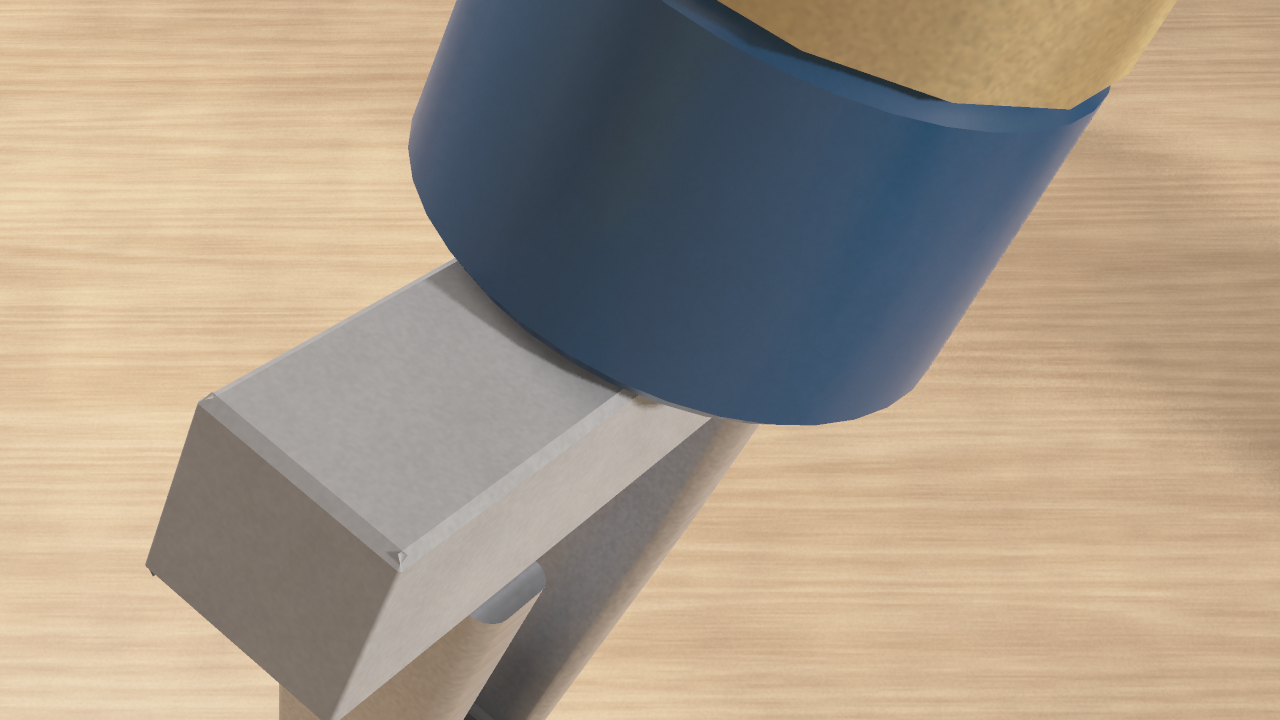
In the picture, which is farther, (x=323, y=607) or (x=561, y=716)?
(x=561, y=716)

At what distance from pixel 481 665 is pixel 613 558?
2.46 inches

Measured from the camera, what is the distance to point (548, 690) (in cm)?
28.6

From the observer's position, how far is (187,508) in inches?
7.07

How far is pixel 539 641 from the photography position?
0.285 meters

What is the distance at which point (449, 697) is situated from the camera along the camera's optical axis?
21.9cm

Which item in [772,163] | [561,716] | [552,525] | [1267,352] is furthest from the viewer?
[1267,352]

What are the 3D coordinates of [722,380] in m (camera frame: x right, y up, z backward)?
(0.008, -0.002, -0.191)

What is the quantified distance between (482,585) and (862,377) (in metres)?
0.046

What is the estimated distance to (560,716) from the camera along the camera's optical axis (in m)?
0.432

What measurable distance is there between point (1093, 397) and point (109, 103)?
0.328 metres

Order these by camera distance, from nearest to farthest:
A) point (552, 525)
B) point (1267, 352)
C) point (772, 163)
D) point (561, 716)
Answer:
point (772, 163) → point (552, 525) → point (561, 716) → point (1267, 352)

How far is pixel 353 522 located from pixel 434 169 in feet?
0.153

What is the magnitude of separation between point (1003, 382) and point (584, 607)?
253mm

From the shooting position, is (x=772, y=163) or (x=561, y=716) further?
(x=561, y=716)

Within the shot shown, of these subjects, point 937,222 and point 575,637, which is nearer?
point 937,222

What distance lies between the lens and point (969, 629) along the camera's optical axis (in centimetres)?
44.7

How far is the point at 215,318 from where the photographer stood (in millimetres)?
532

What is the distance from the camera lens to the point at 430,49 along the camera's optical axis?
2.051ft

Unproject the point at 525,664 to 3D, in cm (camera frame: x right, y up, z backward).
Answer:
(-1.8, -4.7, -28.7)

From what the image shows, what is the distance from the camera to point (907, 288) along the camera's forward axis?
0.188 m

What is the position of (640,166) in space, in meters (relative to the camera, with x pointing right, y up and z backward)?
(0.000, 0.019, -0.178)

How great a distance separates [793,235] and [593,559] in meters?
0.110
